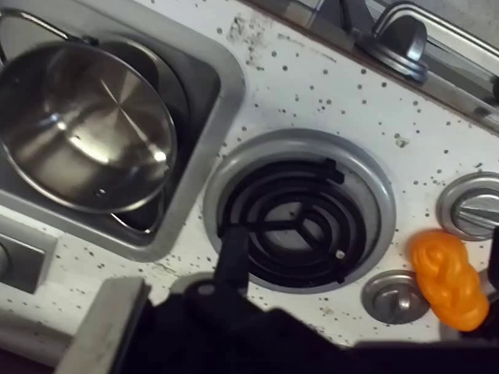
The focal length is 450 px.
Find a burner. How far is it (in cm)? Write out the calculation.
Pixel: (296, 210)
Opposite edges: (219, 228), (365, 220)
Size in the image = sqrt((365 - 219)^2 + (228 - 220)^2) = 146 px
Actual size: about 10.3 cm
Depth = focal length * actual size / size in the image = 450 * 10.3 / 146 = 31.7 cm
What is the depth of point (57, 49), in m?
0.290
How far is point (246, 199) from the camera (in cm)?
30.9
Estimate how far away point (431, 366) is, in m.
0.089
